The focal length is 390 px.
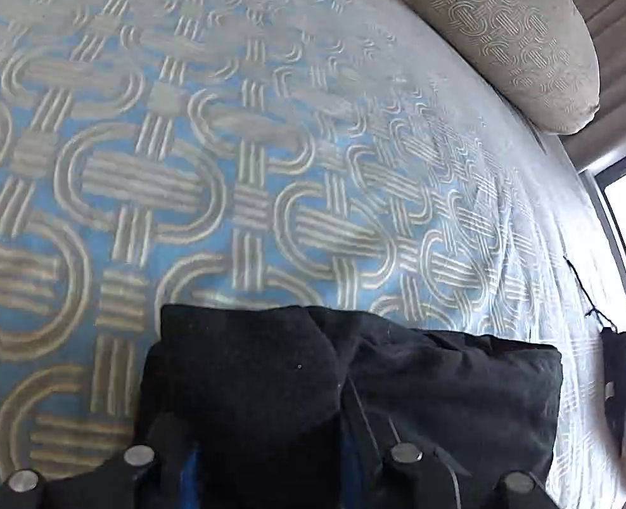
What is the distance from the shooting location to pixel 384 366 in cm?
18.2

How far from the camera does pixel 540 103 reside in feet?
2.59

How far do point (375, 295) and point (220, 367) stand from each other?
14.3 cm

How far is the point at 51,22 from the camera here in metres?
0.19

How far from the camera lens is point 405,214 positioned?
0.30 metres

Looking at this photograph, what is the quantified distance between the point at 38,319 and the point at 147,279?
0.05 m

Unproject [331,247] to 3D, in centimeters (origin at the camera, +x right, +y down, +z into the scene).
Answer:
(1.1, -0.4, 23.7)

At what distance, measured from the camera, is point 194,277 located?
0.18 meters

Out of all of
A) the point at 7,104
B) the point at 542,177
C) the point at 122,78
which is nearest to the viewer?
the point at 7,104

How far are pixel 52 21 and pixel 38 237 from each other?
0.588ft

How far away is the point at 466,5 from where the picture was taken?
0.60m

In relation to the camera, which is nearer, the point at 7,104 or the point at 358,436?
the point at 358,436

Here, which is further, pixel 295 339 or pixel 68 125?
pixel 68 125

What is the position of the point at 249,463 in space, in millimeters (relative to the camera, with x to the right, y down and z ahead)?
(-17, 60, 100)

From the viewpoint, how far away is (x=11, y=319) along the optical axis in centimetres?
12.1

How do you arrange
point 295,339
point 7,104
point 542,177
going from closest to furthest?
1. point 295,339
2. point 7,104
3. point 542,177

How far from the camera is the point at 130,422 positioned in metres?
0.13

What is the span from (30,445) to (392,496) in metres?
0.13

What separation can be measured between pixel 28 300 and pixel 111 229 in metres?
0.05

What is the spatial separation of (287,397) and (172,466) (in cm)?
4.4

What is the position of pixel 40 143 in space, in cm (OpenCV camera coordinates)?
(-13.6, -6.0, 15.9)

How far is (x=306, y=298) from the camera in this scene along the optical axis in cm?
20.9
